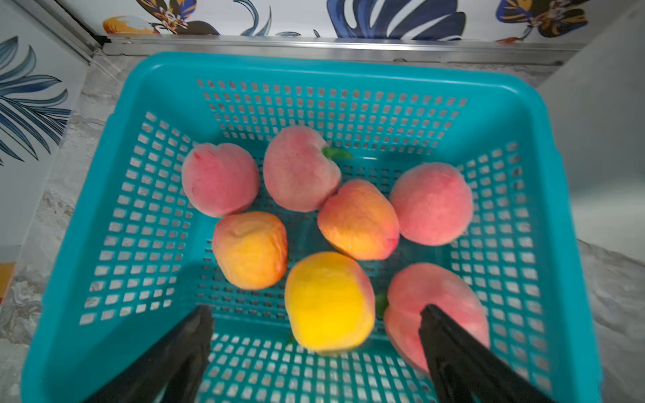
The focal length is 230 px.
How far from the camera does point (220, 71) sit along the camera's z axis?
19.9cm

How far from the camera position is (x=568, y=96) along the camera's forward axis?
0.227m

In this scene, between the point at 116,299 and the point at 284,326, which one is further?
the point at 284,326

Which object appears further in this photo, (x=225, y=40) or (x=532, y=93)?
(x=225, y=40)

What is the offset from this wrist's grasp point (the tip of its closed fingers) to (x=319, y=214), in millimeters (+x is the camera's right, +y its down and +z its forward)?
(2, -29, 121)

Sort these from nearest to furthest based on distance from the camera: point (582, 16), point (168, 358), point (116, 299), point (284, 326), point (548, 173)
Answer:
point (168, 358) → point (548, 173) → point (116, 299) → point (284, 326) → point (582, 16)

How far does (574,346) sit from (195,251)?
31.8cm

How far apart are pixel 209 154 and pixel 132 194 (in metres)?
0.070

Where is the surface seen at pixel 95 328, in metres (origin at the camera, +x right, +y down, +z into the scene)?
(-0.169, 0.098, 0.171)

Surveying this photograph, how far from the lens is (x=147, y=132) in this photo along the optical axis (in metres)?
0.208

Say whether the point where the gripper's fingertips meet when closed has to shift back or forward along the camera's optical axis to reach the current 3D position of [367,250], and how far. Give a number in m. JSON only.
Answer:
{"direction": "forward", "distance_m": 0.097}

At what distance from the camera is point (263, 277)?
0.644 feet

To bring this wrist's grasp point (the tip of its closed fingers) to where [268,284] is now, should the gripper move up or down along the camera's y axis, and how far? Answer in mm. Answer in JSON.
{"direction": "down", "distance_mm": 28}

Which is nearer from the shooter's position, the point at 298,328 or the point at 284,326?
the point at 298,328

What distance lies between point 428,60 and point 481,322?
1.041ft

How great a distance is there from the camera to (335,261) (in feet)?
0.626

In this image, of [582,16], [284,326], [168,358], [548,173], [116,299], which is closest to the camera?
[168,358]

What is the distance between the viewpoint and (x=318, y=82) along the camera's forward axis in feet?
0.649

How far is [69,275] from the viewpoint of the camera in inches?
6.14

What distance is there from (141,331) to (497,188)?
1.148ft

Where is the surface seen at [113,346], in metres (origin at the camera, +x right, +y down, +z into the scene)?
(-0.165, 0.119, 0.183)

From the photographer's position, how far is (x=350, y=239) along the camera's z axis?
19.3 cm

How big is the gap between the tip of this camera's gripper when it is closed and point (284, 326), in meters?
0.168

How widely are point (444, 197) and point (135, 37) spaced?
1.633ft

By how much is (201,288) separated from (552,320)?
0.990 feet

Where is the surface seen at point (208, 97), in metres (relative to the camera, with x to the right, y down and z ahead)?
(-0.109, -0.087, 0.226)

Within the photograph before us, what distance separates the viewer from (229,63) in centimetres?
19.6
